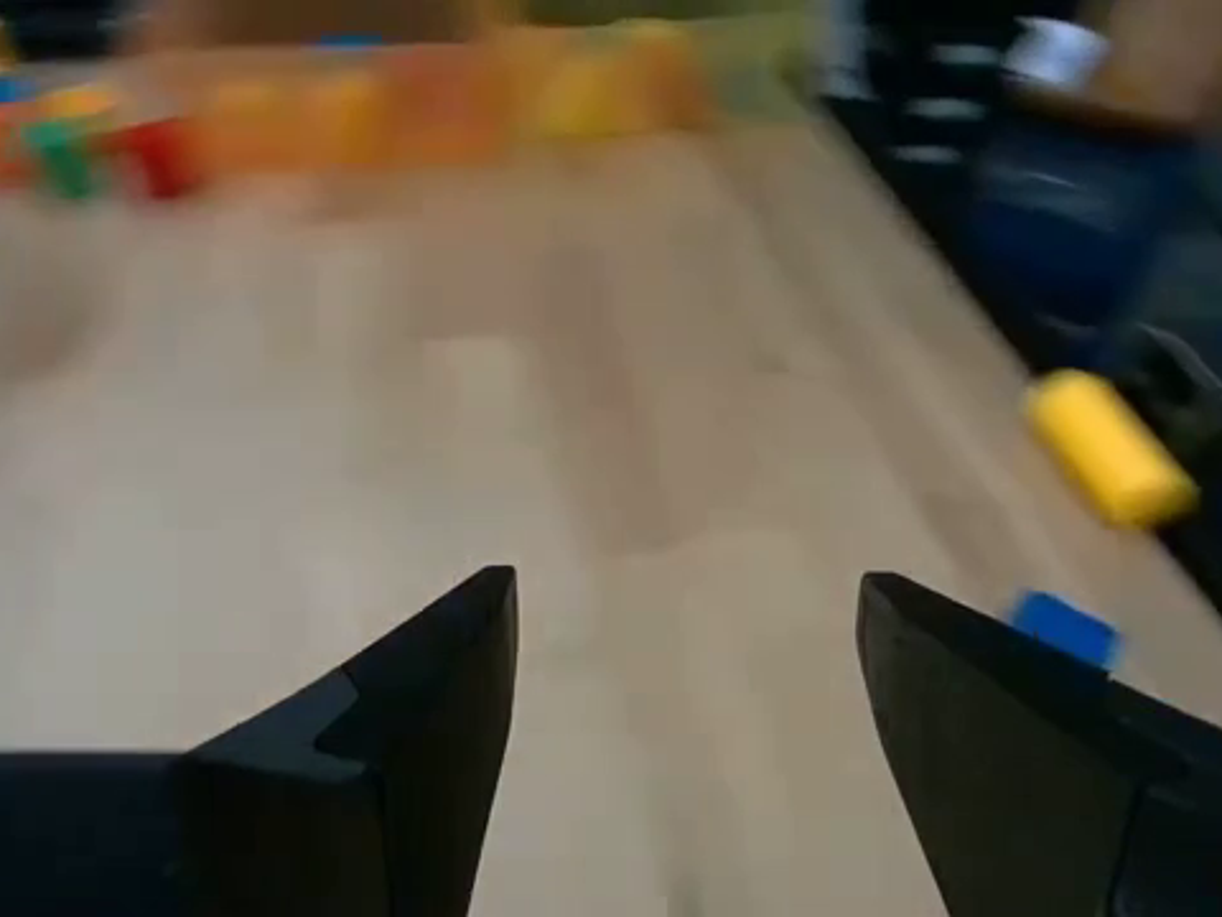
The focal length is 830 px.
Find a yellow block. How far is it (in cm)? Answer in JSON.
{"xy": [1136, 485], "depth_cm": 31.8}
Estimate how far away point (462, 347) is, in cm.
37.9
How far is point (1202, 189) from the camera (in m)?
1.048
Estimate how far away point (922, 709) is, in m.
0.086
